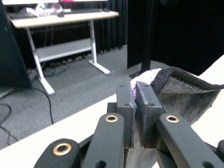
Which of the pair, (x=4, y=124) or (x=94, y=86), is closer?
(x=4, y=124)

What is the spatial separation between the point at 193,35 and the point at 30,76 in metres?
1.92

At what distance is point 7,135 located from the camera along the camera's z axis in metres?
1.27

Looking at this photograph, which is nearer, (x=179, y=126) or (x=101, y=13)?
(x=179, y=126)

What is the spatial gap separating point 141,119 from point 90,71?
84.00 inches

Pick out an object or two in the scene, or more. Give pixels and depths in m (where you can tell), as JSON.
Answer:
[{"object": "cloth", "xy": [187, 92]}, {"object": "white-legged desk", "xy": [65, 17], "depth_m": 1.631}]

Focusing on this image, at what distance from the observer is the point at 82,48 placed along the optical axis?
2263mm

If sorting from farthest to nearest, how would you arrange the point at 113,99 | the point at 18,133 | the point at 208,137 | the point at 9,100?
the point at 9,100, the point at 18,133, the point at 113,99, the point at 208,137

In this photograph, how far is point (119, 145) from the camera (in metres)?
0.06

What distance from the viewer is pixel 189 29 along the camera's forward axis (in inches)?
48.05

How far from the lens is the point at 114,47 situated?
2940 mm

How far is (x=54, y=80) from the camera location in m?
1.99

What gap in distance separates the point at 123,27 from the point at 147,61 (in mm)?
1490

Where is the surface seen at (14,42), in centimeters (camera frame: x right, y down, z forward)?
(-84.1, -36.0, 133.4)

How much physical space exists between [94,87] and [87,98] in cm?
21.0

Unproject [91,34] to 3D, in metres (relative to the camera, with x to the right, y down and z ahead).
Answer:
(-0.282, -0.692, 2.104)

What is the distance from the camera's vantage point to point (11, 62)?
144.4 centimetres

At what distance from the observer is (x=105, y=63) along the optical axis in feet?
7.81
